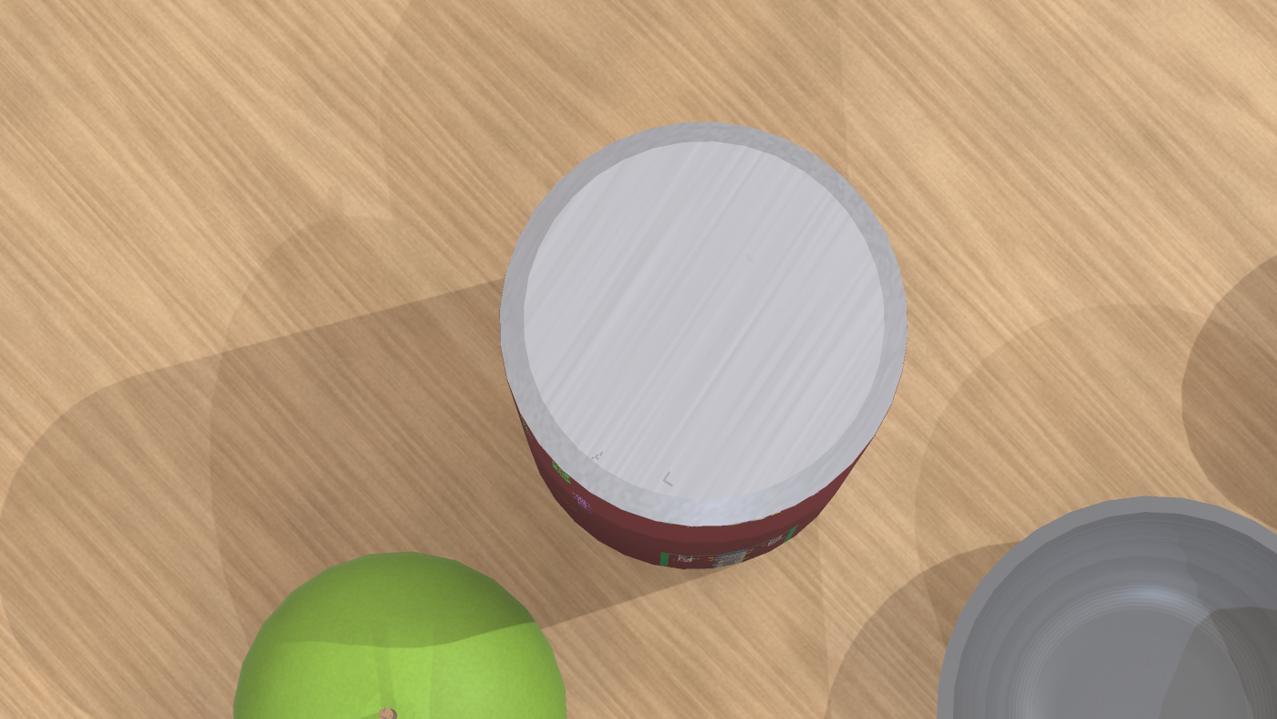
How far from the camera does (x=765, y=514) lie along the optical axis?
1.828 feet

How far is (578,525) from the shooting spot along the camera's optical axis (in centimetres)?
67.6

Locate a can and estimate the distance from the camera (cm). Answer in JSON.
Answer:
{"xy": [700, 340], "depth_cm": 55.7}

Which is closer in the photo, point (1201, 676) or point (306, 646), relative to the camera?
point (306, 646)

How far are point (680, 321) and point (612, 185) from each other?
25 mm

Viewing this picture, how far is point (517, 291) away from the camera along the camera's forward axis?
0.559 m

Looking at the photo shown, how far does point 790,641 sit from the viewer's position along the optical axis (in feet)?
2.208

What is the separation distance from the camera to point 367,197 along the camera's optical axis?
0.683 meters

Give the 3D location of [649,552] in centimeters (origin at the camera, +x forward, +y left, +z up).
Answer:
(63.7, -0.2, -3.5)

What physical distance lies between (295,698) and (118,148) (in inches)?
5.04

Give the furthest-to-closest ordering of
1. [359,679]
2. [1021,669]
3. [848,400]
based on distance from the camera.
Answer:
[1021,669] → [359,679] → [848,400]

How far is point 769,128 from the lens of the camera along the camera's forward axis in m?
0.685

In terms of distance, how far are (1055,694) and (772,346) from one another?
142 millimetres

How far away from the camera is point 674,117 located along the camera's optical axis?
2.249 feet

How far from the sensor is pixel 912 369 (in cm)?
67.9

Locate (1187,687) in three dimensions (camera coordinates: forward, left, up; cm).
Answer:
(66.8, -10.5, -6.3)

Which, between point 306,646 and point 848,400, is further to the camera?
point 306,646

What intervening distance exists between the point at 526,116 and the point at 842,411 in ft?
0.498
